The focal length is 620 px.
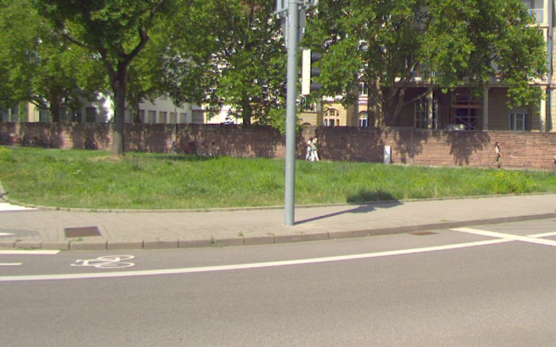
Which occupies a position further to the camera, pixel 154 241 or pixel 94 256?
pixel 154 241

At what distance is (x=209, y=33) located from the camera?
45148 mm

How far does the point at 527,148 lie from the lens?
36.3 metres

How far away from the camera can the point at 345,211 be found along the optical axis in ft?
43.4

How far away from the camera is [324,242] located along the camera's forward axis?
10.2 m

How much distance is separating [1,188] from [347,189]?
324 inches

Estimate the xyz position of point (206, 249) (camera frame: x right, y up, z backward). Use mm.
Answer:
(-1044, -1090, -9617)

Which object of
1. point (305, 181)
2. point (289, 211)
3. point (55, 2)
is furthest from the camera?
point (55, 2)

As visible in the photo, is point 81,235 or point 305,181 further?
point 305,181

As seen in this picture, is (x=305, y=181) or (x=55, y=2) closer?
(x=305, y=181)

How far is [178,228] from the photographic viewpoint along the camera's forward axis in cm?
1084

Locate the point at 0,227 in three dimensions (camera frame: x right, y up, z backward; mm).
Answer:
(-4466, -833, -10957)

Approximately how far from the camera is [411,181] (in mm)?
18123

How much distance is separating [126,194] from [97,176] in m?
4.16

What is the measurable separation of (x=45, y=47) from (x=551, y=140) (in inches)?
1446

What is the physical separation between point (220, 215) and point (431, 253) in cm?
474

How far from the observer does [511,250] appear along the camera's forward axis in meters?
9.18

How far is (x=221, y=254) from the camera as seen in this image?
9.08 m

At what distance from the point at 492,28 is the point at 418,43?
6.41 meters

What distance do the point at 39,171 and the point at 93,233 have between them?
339 inches

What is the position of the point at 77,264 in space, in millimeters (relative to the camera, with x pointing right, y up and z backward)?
(-2492, -1108, -8372)

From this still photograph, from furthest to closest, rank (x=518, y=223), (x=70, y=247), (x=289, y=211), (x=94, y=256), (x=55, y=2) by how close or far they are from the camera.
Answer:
(x=55, y=2) > (x=518, y=223) > (x=289, y=211) > (x=70, y=247) > (x=94, y=256)

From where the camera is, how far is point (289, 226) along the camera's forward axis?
11.2m
